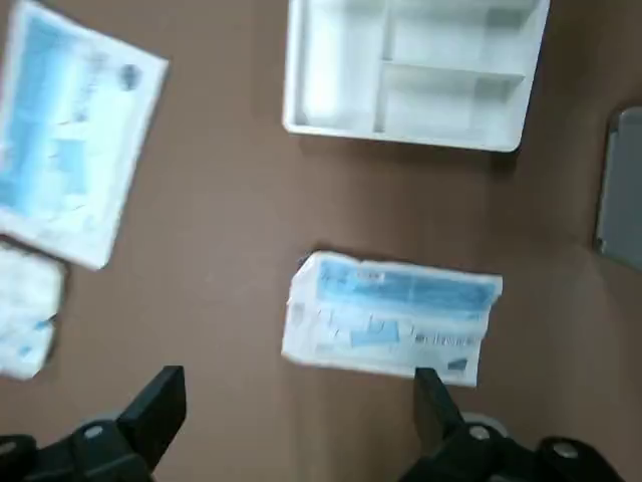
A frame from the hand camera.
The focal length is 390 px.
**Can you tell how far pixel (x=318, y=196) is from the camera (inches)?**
17.1 in

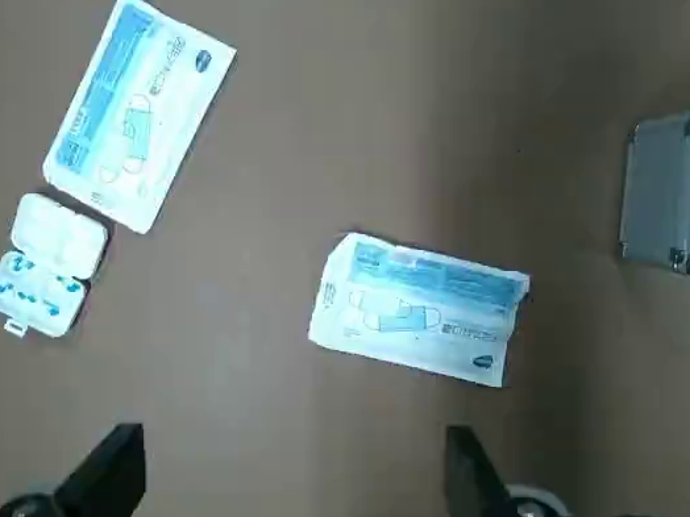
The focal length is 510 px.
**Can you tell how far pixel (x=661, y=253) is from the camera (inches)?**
20.9 in

